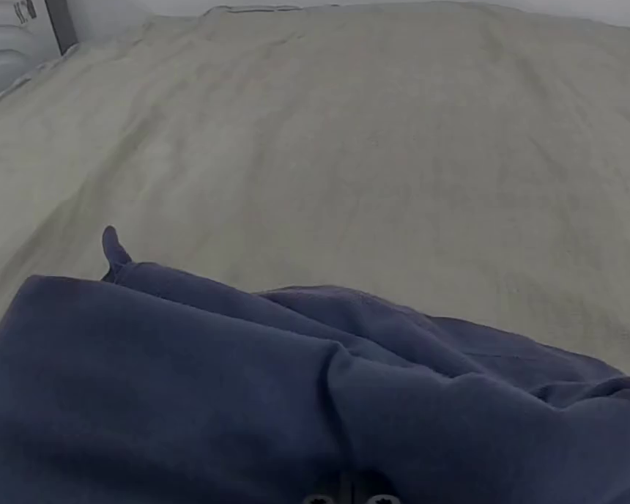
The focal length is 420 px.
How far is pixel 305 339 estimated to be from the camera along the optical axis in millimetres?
123

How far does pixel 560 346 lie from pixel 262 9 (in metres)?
1.000

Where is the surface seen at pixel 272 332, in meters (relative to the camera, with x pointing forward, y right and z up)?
(0.125, -0.013, -0.024)

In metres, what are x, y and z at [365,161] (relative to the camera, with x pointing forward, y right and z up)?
(0.243, 0.030, 0.054)

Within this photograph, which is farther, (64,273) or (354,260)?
(64,273)

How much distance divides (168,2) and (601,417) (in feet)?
4.554

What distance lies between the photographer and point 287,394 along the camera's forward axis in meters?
0.112

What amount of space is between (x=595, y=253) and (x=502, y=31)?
491 mm

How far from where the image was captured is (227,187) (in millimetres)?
241

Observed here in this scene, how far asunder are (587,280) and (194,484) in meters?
0.173

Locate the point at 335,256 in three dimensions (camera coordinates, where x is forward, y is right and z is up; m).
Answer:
(0.187, 0.009, -0.002)

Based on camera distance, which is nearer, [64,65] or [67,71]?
[67,71]

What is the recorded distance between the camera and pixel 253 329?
0.126 metres

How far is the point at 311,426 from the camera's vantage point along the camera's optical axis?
107 mm

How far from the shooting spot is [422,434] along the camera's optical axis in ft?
0.316

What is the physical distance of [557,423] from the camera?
0.089m

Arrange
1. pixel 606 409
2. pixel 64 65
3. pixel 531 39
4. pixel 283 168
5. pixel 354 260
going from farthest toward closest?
pixel 64 65 → pixel 531 39 → pixel 283 168 → pixel 354 260 → pixel 606 409

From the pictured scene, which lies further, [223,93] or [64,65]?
[64,65]

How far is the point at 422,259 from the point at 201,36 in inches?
26.86

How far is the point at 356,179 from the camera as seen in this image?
230 millimetres

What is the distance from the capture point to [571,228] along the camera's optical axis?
182 millimetres

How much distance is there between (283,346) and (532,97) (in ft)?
1.007

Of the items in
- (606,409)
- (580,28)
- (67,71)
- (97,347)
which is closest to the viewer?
(606,409)
